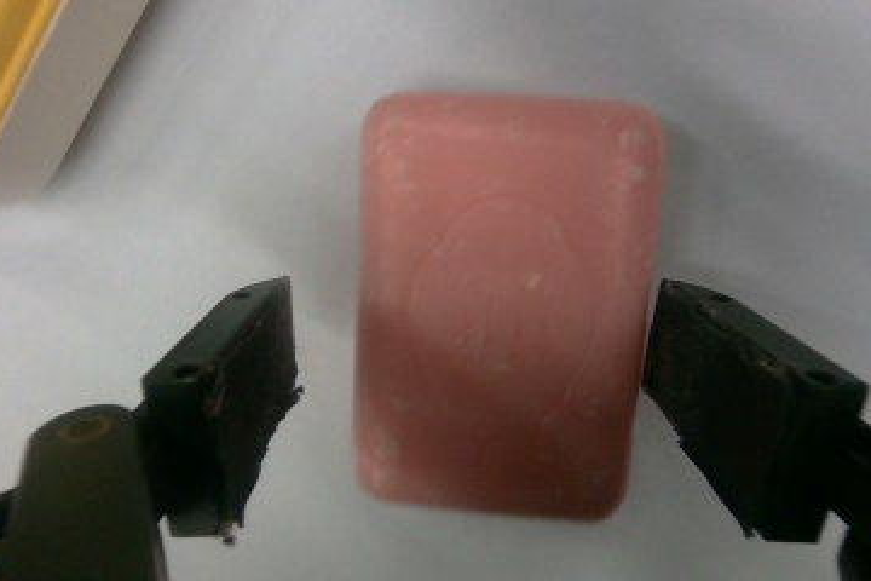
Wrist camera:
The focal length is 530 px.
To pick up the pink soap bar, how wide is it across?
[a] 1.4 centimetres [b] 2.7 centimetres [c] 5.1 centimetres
[c]
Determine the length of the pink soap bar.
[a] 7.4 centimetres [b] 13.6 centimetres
[a]
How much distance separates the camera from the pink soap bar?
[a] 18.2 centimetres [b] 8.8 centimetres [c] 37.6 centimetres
[b]
